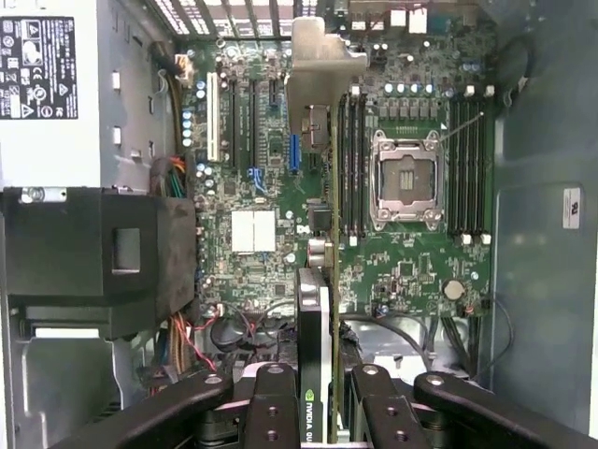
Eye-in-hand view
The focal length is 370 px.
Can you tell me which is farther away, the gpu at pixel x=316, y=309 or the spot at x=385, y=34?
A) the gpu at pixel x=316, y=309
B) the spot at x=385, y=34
B) the spot at x=385, y=34
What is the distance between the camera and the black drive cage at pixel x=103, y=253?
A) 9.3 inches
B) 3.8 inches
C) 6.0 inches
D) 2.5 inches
A) 9.3 inches
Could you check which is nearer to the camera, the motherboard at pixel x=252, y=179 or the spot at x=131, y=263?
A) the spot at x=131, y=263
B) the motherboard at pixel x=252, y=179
A) the spot at x=131, y=263
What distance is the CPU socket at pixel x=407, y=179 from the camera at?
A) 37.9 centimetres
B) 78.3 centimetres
A) 37.9 centimetres
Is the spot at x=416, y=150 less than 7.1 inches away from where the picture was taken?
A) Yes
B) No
B) No
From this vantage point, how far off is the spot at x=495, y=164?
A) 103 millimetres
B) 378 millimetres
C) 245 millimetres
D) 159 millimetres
B) 378 millimetres
